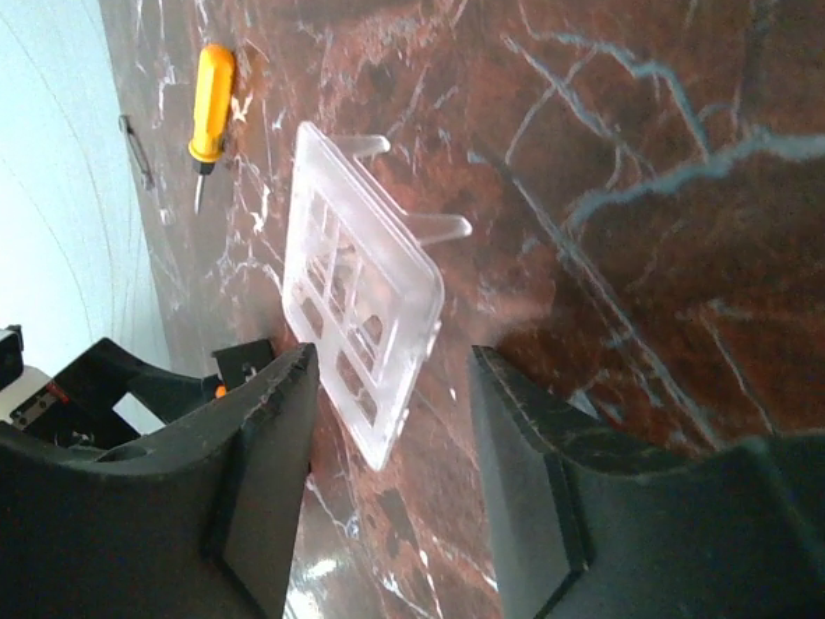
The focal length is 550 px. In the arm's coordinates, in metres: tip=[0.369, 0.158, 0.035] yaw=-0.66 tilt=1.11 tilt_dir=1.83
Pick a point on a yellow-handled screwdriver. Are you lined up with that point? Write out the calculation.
Yellow-handled screwdriver: at (217, 60)
Where the gripper would land if lowered vertically: (390, 350)
Error right in the picture ≈ -0.178 m
Error up in the picture ≈ 0.089 m
Picture right, in the arm's axes = (cos(yaw), sin(yaw)) = (cos(-0.66), sin(-0.66)) = (0.790, -0.613)
Picture up, in the arm's axes = (-sin(yaw), cos(yaw)) = (0.613, 0.790)
Move = error right · picture right + error up · picture up = -0.178 · (0.790, -0.613) + 0.089 · (0.613, 0.790) = (-0.086, 0.179) m
New position = tip + move = (0.369, 0.158) + (-0.086, 0.179) = (0.283, 0.337) m
Length of the move = √((-0.086)² + 0.179²) = 0.199 m
Lined up (within 0.02 m)? 0.199 ≥ 0.02, so no
